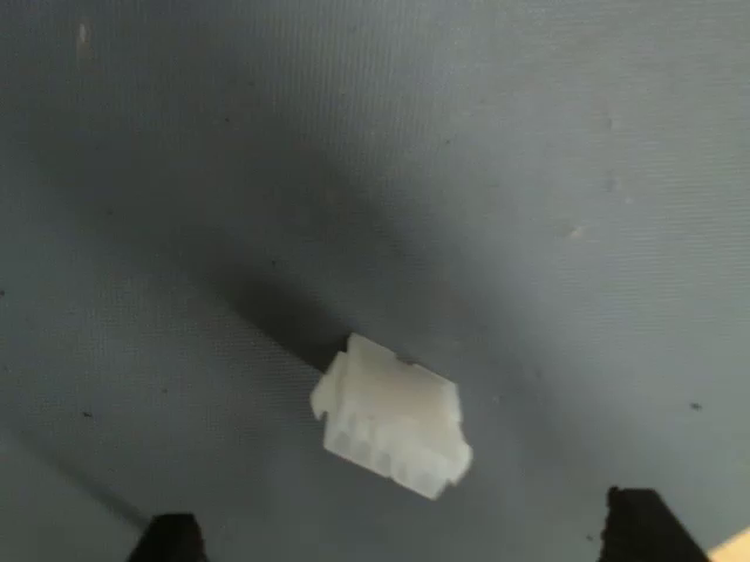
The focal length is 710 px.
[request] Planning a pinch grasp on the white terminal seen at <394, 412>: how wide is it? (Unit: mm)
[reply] 31 millimeters
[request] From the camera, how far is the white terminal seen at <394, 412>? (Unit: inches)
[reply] 5 inches
